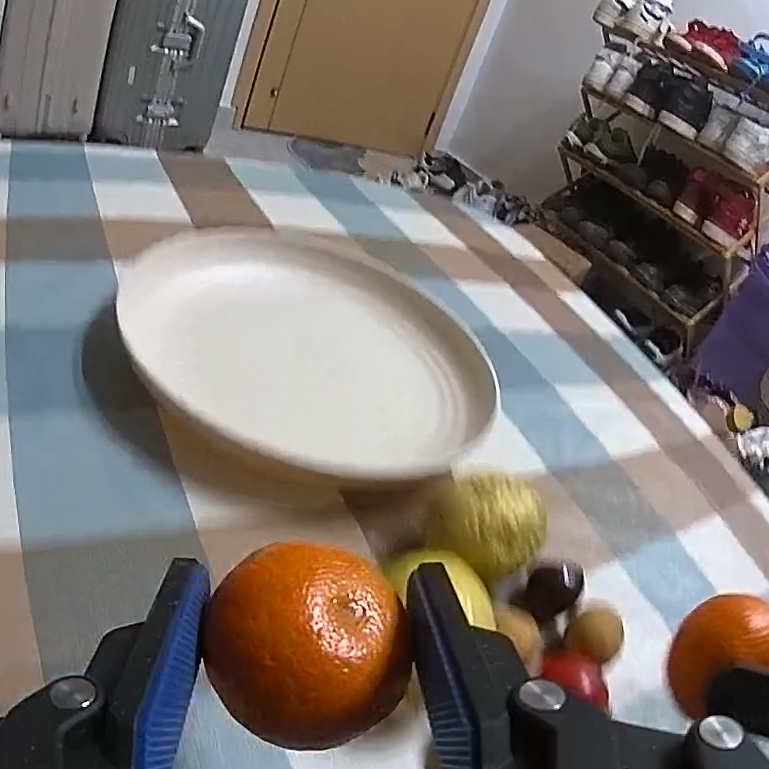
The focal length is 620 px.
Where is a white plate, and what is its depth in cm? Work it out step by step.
Location: (303, 351)
Opposite edges: (120, 276), (486, 429)
Size in pixels = √((486 - 120)² + (429 - 276)²) = 397 px
Physical size ≈ 19.6 cm
Depth = focal length · physical size / size in pixels = 620 · 19.6 / 397 = 30.6 cm
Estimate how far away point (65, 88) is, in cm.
140.6
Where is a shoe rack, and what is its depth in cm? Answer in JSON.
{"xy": [764, 189], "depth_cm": 120.8}
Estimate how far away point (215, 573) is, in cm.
21.2
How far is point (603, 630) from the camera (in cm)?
20.9
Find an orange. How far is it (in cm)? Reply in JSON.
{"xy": [303, 631], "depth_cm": 10.1}
